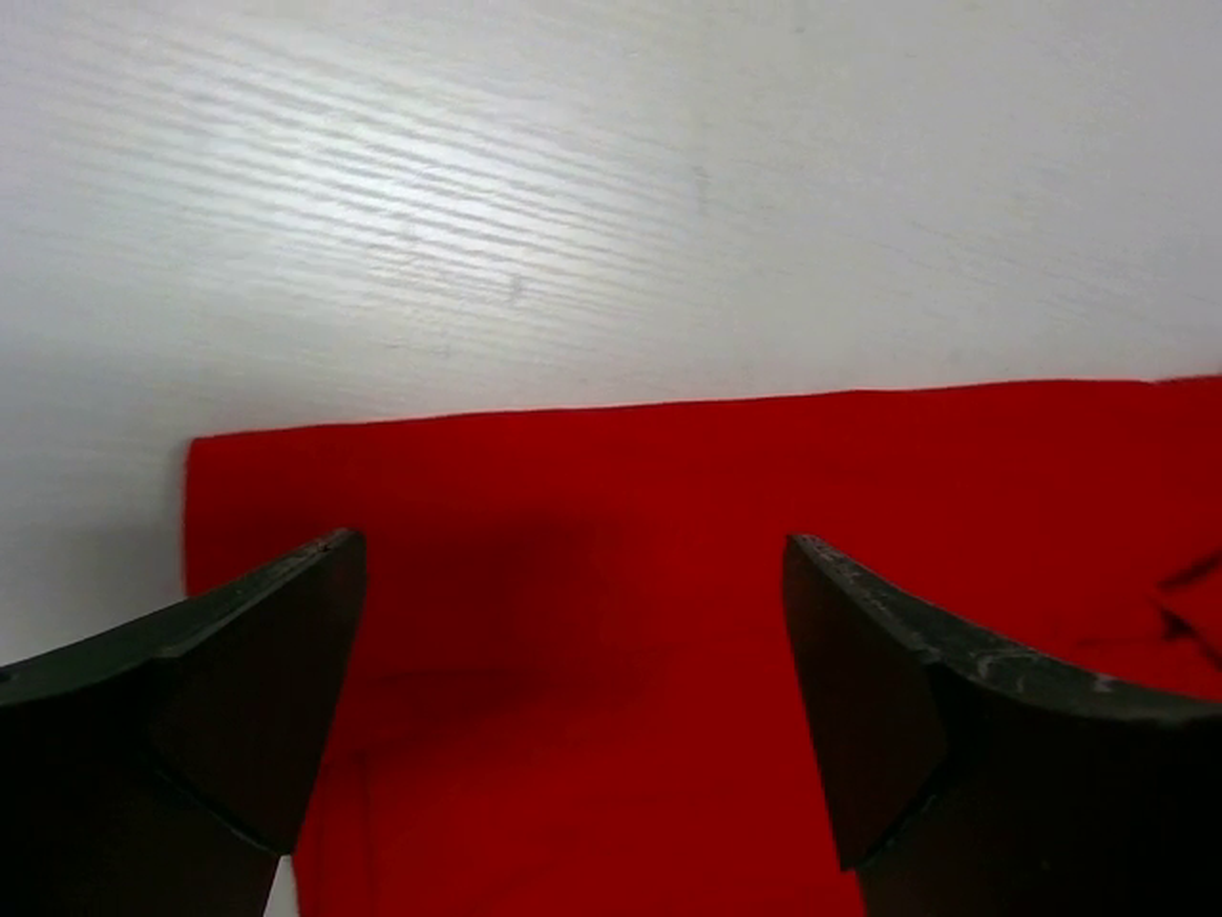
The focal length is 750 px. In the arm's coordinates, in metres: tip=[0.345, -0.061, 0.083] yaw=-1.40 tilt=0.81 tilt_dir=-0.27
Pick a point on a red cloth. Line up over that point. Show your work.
Red cloth: at (569, 736)
Spot straight below the gripper: (477, 484)
Gap right in the picture: about 0.028 m
Gap up in the picture: about -0.085 m
Picture right, in the arm's axes = (cos(yaw), sin(yaw)) = (cos(-1.40), sin(-1.40)) = (0.170, -0.985)
Picture up, in the arm's axes = (-sin(yaw), cos(yaw)) = (0.985, 0.170)
Move = gap right * picture right + gap up * picture up = 0.028 * (0.170, -0.985) + (-0.085) * (0.985, 0.170) = (-0.079, -0.042) m
Target = tip + move = (0.345, -0.061) + (-0.079, -0.042) = (0.266, -0.103) m
Length of the move = sqrt((-0.079)^2 + (-0.042)^2) = 0.089 m
Lined up before moving (within 0.02 m)? 0.089 >= 0.02, so no
